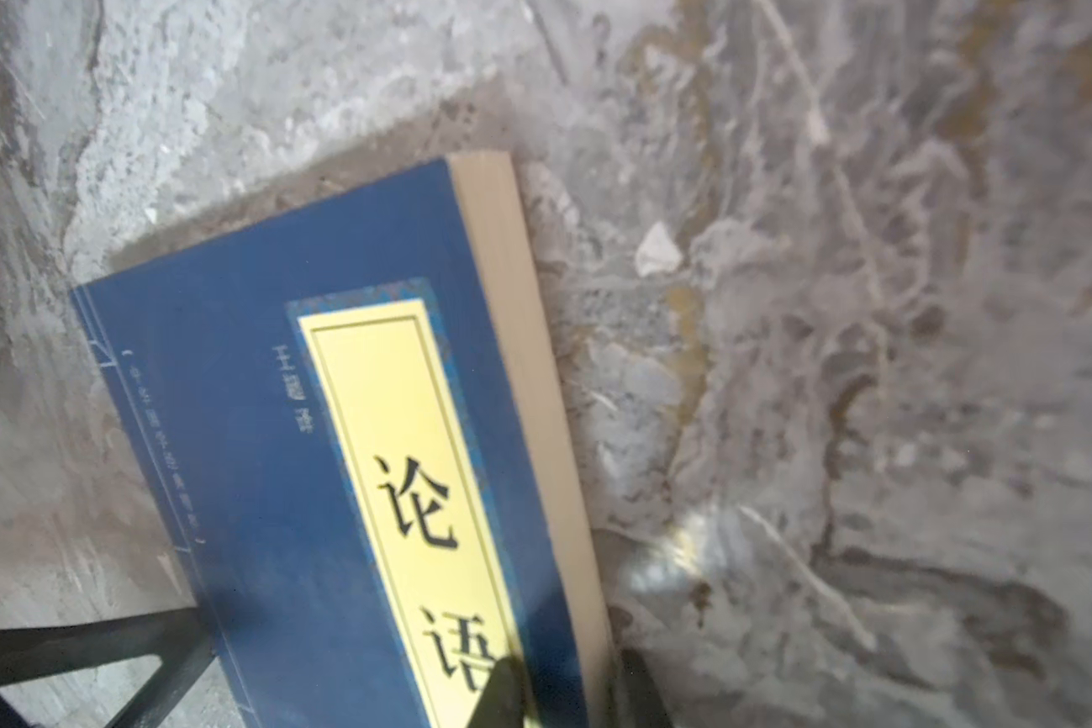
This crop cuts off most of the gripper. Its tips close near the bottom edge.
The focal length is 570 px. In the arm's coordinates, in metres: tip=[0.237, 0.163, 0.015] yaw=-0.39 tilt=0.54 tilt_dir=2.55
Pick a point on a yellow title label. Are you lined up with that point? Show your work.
Yellow title label: at (372, 346)
Spot straight below the gripper: (579, 689)
Error right in the picture ≈ -0.032 m
Error up in the picture ≈ 0.054 m
Picture right, in the arm's axes = (cos(yaw), sin(yaw)) = (cos(-0.39), sin(-0.39)) = (0.925, -0.380)
Picture up, in the arm's axes = (-sin(yaw), cos(yaw)) = (0.380, 0.925)
Move = error right × picture right + error up × picture up = -0.032 × (0.925, -0.380) + 0.054 × (0.380, 0.925) = (-0.009, 0.062) m
Goal = tip + move = (0.237, 0.163) + (-0.009, 0.062) = (0.228, 0.225) m
Length of the move = √((-0.009)² + 0.062²) = 0.063 m
Lined up (within 0.02 m)? 0.063 ≥ 0.02, so no
